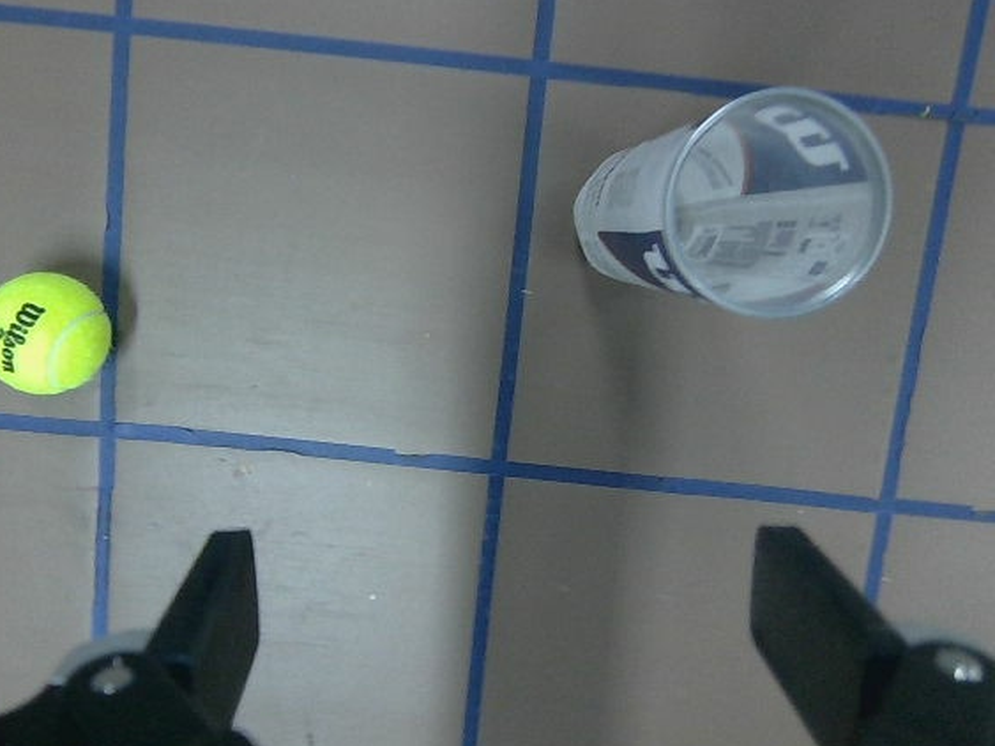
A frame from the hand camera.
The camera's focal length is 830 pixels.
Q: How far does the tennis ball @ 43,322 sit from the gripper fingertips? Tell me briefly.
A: From the end effector fingertips to the tennis ball @ 43,322 it is 0.350 m.
